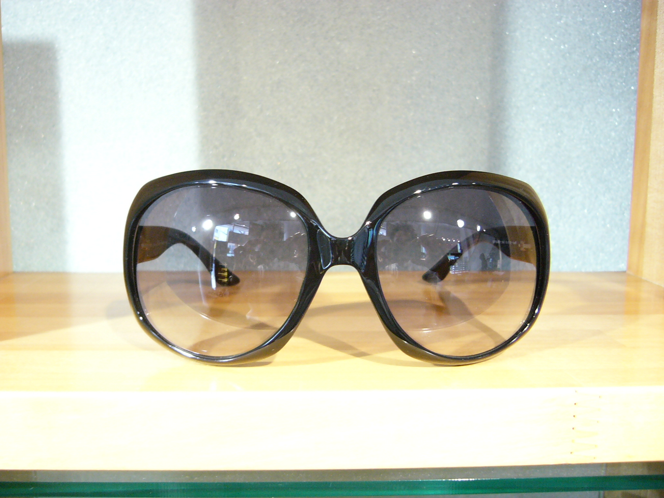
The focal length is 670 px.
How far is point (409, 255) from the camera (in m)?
0.248
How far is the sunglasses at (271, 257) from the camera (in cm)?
28.1
